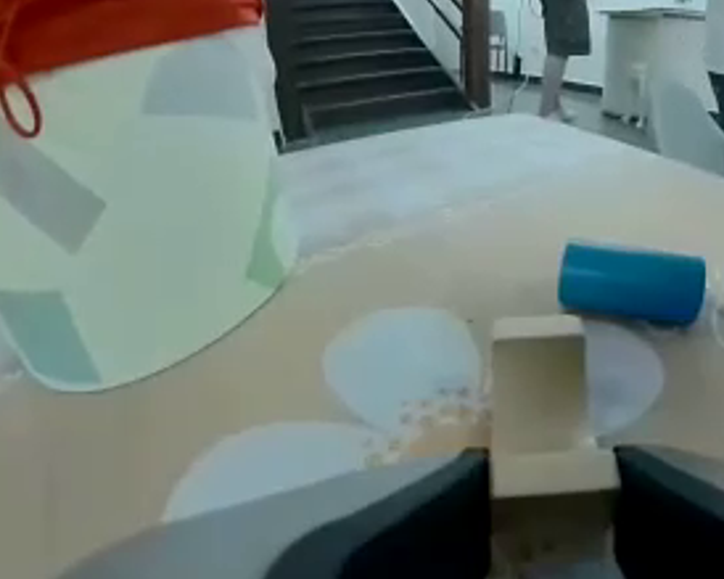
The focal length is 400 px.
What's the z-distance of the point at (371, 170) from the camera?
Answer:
36.0 centimetres or so.
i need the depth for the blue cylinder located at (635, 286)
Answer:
It's about 13.1 centimetres away.
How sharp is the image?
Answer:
Somewhat blurry.
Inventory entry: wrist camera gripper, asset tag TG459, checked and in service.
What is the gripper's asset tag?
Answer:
TG459
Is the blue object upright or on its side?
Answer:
It is lying on its side.
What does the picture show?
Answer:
A gripper holds a tan block-like object above a table with a flower pattern, with a blue cylinder and a pale green item with a red edge nearby and stairs in the background.
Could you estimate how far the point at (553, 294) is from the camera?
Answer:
17.1 centimetres or so.
